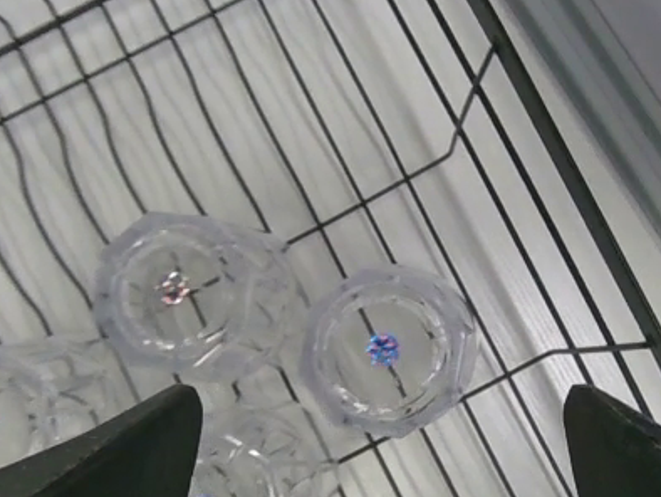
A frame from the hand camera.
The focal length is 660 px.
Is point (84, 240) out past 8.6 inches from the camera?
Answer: Yes.
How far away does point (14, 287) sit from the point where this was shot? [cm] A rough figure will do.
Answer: 39 centimetres.
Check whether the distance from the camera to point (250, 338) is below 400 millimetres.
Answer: Yes.
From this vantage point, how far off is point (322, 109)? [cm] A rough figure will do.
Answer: 38 centimetres.
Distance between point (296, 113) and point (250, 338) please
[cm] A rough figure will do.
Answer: 15 centimetres.
